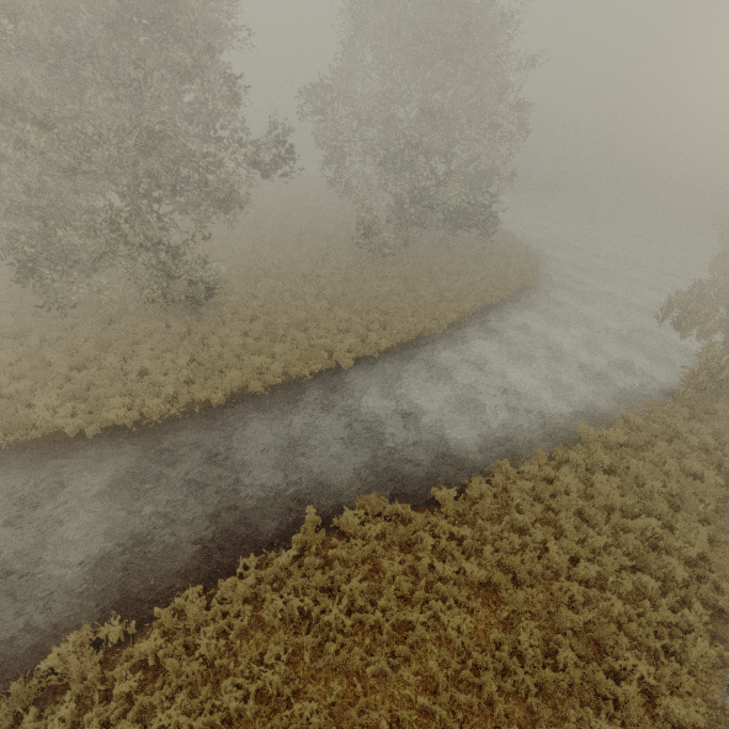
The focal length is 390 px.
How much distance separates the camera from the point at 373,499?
10.6 metres

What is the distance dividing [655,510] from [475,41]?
24.2m

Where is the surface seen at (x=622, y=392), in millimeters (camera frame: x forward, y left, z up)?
(16497, -10960, -1162)

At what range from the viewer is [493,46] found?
19942 mm

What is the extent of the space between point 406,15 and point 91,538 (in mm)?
24630

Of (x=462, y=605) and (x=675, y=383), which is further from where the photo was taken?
(x=675, y=383)

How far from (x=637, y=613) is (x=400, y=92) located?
92.0 ft

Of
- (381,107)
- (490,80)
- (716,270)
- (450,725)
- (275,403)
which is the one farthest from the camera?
(716,270)

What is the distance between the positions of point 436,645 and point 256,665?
3.64 m

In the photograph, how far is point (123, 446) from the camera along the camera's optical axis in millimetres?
12506

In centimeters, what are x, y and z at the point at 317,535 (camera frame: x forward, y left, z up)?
(973, 115, -414)

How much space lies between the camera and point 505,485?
38.8ft

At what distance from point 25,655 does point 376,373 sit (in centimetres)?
1232

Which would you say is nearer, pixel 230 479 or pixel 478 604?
pixel 478 604

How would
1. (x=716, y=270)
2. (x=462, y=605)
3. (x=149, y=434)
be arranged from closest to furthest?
(x=462, y=605) → (x=149, y=434) → (x=716, y=270)

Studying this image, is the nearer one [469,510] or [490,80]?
[469,510]

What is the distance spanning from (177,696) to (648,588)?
10257 millimetres

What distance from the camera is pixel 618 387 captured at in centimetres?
1682

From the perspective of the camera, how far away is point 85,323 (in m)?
17.8

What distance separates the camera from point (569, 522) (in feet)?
35.1

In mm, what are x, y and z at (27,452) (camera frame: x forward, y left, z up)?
(12081, 10033, -2609)
